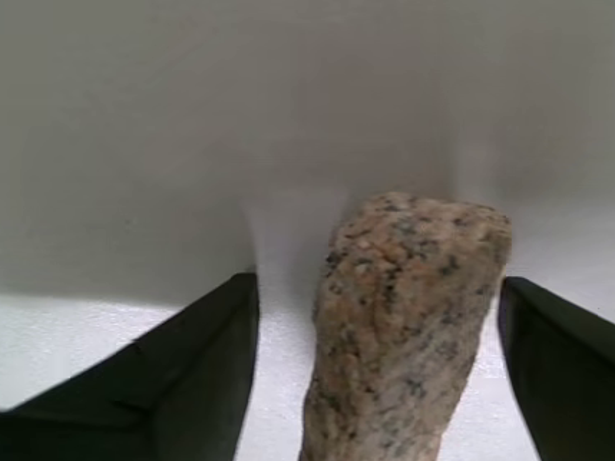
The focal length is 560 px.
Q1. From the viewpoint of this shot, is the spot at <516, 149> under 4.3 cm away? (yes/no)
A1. No

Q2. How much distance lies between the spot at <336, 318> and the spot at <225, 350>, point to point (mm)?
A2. ~16 mm

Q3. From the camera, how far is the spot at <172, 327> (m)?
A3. ~0.081 m

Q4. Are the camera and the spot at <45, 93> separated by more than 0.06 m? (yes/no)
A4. Yes

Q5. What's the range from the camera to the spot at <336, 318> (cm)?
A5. ~7.9 cm

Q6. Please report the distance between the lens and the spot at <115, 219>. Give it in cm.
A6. ~10.7 cm

